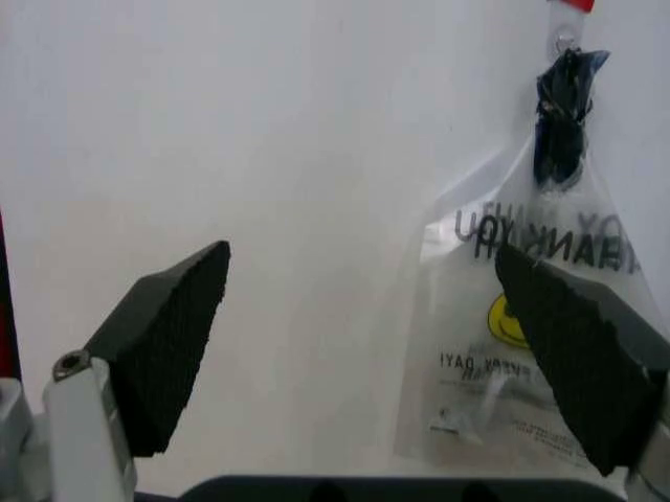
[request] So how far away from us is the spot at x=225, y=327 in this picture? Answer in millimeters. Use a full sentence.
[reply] The spot at x=225, y=327 has a depth from the camera of 519 millimetres.
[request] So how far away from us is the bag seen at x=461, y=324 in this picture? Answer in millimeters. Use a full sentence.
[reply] The bag seen at x=461, y=324 has a depth from the camera of 450 millimetres.
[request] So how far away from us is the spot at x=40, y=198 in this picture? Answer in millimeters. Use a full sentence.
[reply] The spot at x=40, y=198 has a depth from the camera of 500 millimetres.
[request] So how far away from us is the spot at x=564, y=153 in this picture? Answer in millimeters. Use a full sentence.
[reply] The spot at x=564, y=153 has a depth from the camera of 425 millimetres.
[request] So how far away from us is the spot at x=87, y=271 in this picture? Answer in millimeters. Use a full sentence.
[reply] The spot at x=87, y=271 has a depth from the camera of 516 millimetres.
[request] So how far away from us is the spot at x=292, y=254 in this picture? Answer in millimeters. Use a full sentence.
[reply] The spot at x=292, y=254 has a depth from the camera of 495 millimetres.
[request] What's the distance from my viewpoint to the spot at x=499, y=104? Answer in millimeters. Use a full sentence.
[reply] The camera sees the spot at x=499, y=104 at a depth of 446 millimetres.
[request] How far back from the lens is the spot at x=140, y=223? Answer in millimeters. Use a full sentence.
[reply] The photo places the spot at x=140, y=223 at a depth of 498 millimetres.
